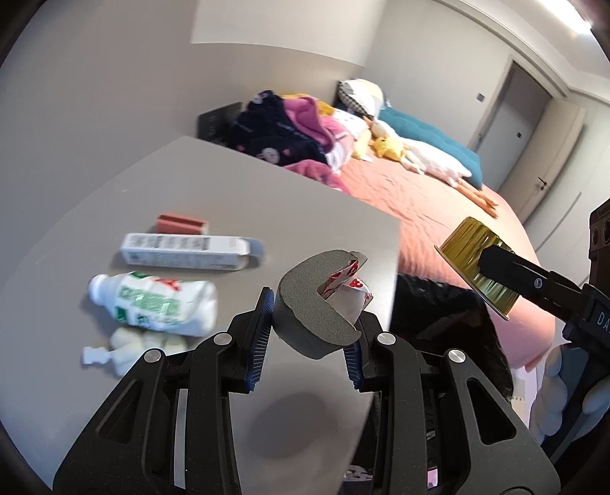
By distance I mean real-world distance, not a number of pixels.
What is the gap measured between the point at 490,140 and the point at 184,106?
429.7cm

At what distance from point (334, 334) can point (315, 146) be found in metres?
0.527

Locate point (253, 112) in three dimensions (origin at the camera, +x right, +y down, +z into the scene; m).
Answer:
(-0.130, -0.319, 0.506)

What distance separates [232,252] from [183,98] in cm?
37.9

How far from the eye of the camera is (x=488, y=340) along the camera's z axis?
369 millimetres

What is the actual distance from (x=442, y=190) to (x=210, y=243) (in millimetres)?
1409

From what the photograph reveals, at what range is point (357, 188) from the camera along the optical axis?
0.973 metres

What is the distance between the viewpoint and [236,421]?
5.87 inches

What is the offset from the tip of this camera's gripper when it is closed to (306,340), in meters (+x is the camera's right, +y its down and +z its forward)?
(0.000, -0.003, -0.059)

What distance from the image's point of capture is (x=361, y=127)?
1.351 meters

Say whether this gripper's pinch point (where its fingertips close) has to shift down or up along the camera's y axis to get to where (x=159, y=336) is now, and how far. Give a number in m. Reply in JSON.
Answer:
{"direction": "down", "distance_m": 0.045}

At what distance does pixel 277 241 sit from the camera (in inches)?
11.75

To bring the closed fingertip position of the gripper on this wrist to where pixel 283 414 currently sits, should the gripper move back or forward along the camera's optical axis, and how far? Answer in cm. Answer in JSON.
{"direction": "forward", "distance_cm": 3.3}

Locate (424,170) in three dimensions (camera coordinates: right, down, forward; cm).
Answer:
(75.9, -45.9, 133.0)

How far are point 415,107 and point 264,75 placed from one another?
234.3cm

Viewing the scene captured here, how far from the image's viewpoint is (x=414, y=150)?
1344mm

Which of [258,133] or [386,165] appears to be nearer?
[258,133]

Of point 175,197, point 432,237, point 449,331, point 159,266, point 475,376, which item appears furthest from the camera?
point 432,237

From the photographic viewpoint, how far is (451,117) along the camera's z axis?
2.072m

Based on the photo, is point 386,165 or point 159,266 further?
point 386,165

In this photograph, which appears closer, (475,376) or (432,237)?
(475,376)

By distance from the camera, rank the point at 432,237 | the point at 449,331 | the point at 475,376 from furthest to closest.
1. the point at 432,237
2. the point at 449,331
3. the point at 475,376

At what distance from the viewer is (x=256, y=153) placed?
1.705 ft

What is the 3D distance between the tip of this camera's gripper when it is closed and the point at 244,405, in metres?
0.123

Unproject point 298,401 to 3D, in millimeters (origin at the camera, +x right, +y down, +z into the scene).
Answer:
(-7, 143, 175)

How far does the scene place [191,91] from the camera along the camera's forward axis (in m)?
0.379

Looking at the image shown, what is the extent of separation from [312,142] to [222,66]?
298mm
